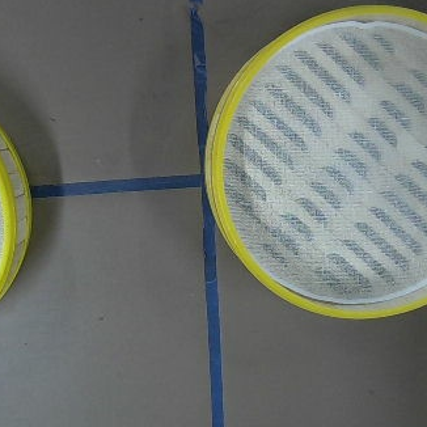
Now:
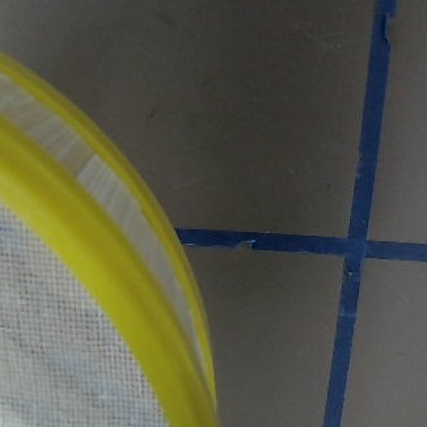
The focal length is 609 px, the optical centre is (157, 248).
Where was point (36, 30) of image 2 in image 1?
[278, 35]
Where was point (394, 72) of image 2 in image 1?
out of view
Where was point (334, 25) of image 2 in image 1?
out of view
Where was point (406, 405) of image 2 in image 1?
out of view
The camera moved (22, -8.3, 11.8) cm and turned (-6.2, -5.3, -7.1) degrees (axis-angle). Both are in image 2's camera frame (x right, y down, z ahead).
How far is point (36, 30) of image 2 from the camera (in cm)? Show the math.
In image 1: (278, 35)
Lens distortion: small
Without the rotation = (278, 35) rotated by (6.2, 5.3, 7.1) degrees = (376, -27)
Shift in x = 376 − 36 = 340 px
Pixels from centre = 376 − 157 = 219 px
Depth = (focal length × move right − pixels from centre × move ahead) / shift = (609 × 22 − 219 × 11.8) / 340 = (13398 − 2584.2) / 340 = 10813.8 / 340 = 31.8 cm
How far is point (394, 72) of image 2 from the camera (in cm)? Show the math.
In image 1: out of view, so can't triangulate
Estimated depth ≈ 30.3 cm
